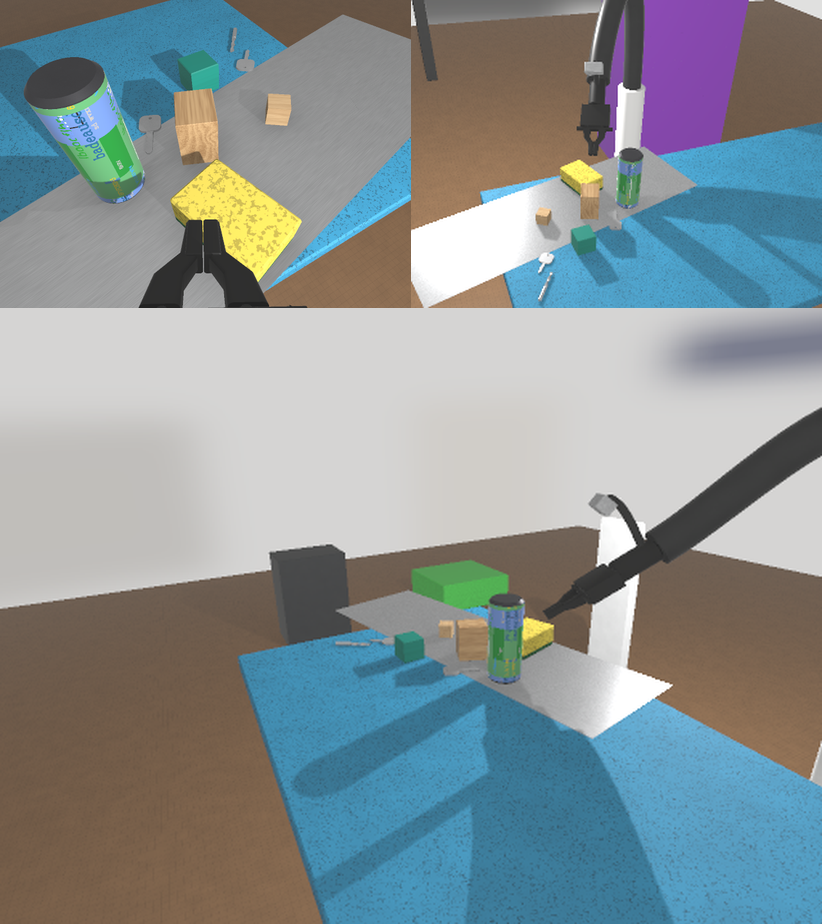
### Say how far the key at pixel (150, 129) is from the can at pixel (87, 125). Roughly is fine.
My estimate is 143 millimetres.

### Determine the distance from the point at (337, 36) to the block at pixel (196, 126). Roughly is fine.
It's about 330 millimetres.

### Please compare the cube at pixel (198, 71) and the sponge at pixel (238, 215) and say which is nearer to the camera.
It looks like the sponge is nearer.

### What's the depth to the point at (339, 108)? Roughly is fine.
About 340 millimetres from the camera.

### What's the 3D distance the sponge at pixel (238, 215) to the cube at pixel (198, 71)? Roughly is fine.
Close to 195 millimetres.

### I'm checking: the key at pixel (150, 129) further than 240 millimetres from the camera?
Yep.

### Which is the closer of the two, the block at pixel (196, 126) or the can at pixel (87, 125)?
The can, by the look of it.

### Could you tell me how far apart the point at (334, 215) and the point at (339, 108) really are? Roughly is fine.
Best guess: 150 millimetres.

